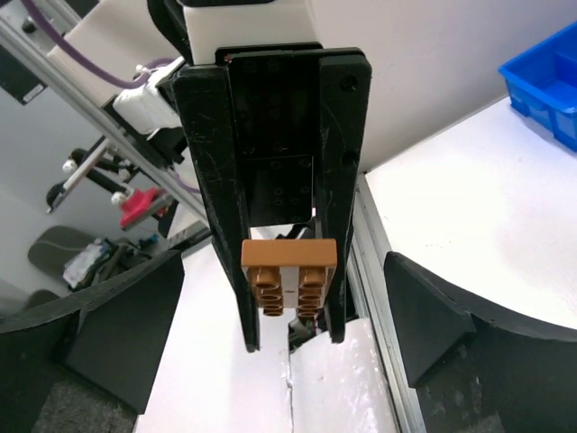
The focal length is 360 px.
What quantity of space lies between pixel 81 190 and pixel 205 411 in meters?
2.442

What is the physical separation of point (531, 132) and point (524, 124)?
0.095ft

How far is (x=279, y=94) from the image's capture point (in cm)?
15.6

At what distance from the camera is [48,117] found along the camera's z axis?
221.2 centimetres

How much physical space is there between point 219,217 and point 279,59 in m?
0.071

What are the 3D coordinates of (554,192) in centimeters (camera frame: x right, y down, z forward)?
(36.8, -3.1, 49.8)

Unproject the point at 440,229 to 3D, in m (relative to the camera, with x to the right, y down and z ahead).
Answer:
(0.234, 0.025, 0.573)

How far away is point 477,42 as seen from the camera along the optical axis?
674 mm

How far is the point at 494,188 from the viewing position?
56.1 centimetres

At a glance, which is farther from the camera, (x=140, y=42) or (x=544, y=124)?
(x=140, y=42)

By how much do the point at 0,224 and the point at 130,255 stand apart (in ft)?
2.795

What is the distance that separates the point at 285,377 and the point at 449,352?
525 mm

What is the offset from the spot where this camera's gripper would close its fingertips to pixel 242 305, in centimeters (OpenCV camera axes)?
(-1.8, 2.1, 0.4)

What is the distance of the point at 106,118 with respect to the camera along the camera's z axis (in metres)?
0.694

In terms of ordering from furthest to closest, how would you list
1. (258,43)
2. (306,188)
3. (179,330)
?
(179,330) > (306,188) > (258,43)

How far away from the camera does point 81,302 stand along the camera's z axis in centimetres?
8.8

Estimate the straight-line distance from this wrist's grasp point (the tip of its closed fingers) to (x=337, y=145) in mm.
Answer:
55

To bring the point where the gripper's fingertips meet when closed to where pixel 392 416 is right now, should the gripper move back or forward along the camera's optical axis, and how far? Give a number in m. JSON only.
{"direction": "forward", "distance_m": 0.277}

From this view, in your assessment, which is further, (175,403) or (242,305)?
(175,403)

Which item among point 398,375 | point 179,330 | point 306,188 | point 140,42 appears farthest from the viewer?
point 179,330

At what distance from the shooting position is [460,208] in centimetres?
57.5

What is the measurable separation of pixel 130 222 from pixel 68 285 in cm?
146.3

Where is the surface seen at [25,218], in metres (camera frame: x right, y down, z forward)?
(-1.962, 0.034, 2.534)

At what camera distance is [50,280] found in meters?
2.538

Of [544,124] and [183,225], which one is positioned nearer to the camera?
[544,124]

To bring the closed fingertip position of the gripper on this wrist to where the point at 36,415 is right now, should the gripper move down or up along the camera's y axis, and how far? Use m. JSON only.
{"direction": "down", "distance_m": 0.021}

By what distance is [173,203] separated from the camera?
5.079ft
